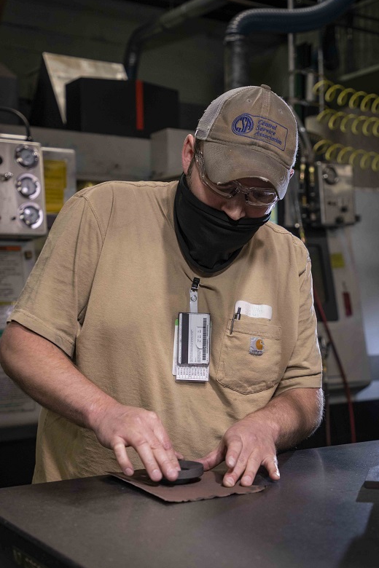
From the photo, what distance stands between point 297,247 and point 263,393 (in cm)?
32

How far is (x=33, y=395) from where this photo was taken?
3.72 ft

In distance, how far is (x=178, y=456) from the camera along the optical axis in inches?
38.6

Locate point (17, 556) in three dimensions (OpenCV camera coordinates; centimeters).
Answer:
(-18, 29, 74)

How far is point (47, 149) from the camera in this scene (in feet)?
8.83

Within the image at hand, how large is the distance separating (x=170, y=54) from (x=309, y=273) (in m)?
5.25

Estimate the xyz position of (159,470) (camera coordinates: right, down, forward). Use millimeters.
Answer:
(-39, 246, 924)

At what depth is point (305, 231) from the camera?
348 cm

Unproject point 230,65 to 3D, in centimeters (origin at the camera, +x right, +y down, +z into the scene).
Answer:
(22, -118, 381)

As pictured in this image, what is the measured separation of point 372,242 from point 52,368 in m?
2.83

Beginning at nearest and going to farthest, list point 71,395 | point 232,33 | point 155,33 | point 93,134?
point 71,395
point 93,134
point 232,33
point 155,33

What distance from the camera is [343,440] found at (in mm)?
3347

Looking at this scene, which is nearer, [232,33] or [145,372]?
[145,372]

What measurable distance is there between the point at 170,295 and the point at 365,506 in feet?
1.82

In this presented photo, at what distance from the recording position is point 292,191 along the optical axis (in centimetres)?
340

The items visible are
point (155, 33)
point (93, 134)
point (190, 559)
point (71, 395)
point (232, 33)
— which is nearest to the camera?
point (190, 559)

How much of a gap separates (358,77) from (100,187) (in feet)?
14.5

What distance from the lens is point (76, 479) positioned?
3.30 feet

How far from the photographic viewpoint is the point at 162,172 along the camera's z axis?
3.12 meters

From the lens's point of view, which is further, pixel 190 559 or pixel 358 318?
pixel 358 318

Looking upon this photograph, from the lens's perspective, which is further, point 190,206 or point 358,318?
point 358,318

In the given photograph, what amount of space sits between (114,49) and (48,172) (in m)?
3.53

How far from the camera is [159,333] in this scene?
1251 mm
